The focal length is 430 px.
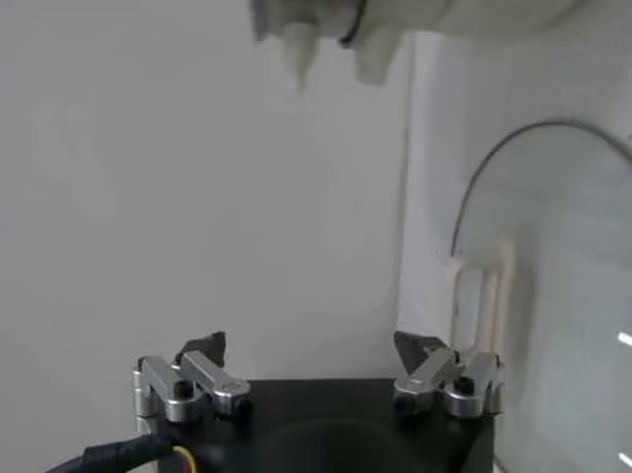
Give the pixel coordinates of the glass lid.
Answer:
(574, 296)

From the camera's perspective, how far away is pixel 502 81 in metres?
0.386

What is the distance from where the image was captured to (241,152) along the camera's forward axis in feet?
2.078

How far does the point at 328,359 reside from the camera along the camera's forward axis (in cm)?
71.8

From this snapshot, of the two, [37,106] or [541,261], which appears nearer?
[541,261]

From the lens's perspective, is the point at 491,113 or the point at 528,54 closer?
the point at 528,54

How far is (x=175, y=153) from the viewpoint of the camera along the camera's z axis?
2.051ft

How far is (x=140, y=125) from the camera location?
612 millimetres

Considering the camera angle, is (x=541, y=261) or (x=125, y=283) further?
(x=125, y=283)

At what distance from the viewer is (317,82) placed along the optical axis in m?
0.622

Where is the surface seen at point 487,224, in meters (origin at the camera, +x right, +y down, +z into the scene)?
(0.159, -0.011, 0.410)

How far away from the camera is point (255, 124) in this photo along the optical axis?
627 millimetres

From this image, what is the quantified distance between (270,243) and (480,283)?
393mm

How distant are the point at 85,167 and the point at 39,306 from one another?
0.246 metres

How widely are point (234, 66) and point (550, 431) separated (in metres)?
0.562

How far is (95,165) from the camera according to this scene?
61.7cm

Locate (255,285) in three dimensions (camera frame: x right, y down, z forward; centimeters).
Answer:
(-9.9, 8.0, 68.0)

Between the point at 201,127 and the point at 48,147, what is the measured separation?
0.756 ft
